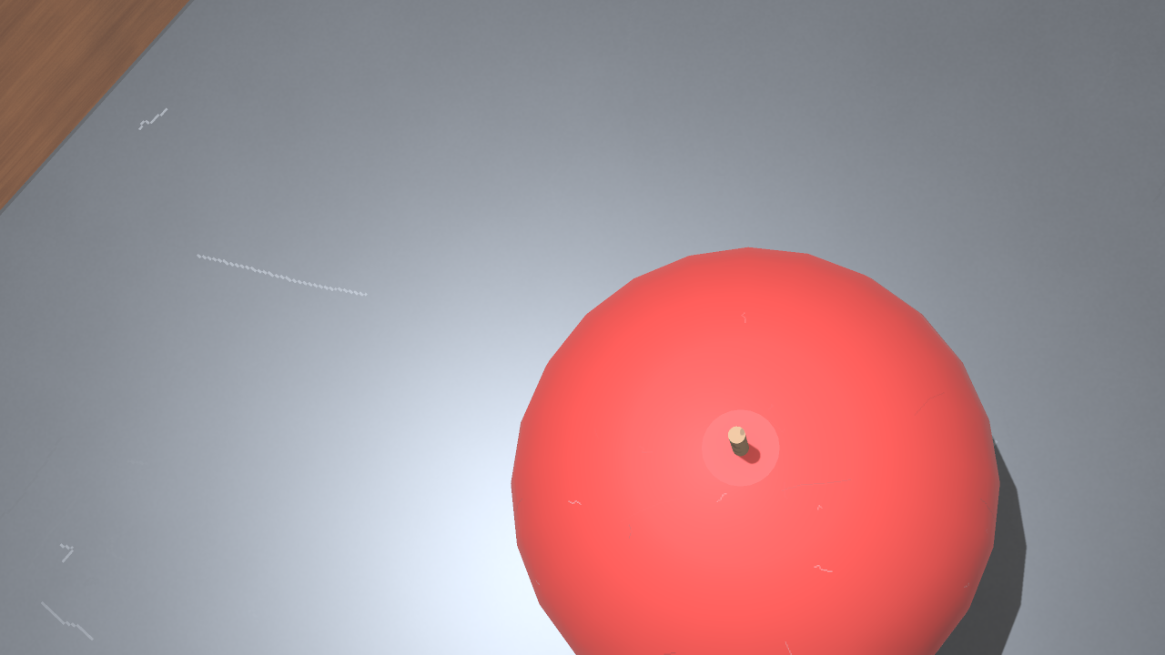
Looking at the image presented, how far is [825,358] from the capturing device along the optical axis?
28.6 cm

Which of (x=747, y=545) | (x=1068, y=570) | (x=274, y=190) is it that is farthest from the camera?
(x=274, y=190)

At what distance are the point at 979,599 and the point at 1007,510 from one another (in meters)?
0.017

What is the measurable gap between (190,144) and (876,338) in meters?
0.163

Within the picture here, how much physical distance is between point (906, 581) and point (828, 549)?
0.014 m

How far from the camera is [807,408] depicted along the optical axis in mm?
282

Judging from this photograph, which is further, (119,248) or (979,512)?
(119,248)

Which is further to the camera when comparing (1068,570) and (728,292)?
(1068,570)

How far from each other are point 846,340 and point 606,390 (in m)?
0.038

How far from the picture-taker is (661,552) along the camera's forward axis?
0.282 m

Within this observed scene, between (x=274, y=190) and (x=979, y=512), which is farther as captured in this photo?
(x=274, y=190)

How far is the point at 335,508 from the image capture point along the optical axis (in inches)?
14.33

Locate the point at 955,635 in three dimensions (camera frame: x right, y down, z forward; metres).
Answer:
(0.068, 0.056, 0.343)

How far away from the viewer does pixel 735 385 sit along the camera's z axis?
28.4 cm

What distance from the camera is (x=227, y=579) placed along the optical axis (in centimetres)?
36.3

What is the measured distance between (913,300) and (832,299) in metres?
0.068

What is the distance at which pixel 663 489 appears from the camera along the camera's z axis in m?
0.282

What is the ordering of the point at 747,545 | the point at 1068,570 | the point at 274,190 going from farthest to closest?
the point at 274,190 > the point at 1068,570 > the point at 747,545

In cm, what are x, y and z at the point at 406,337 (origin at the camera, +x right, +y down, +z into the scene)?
(-3.5, 0.2, 37.0)

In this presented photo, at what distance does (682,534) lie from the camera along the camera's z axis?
0.922ft

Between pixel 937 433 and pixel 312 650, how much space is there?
0.440 ft

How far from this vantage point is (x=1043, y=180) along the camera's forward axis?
361 millimetres

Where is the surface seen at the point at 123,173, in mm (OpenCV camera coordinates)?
(-94, -32, 387)
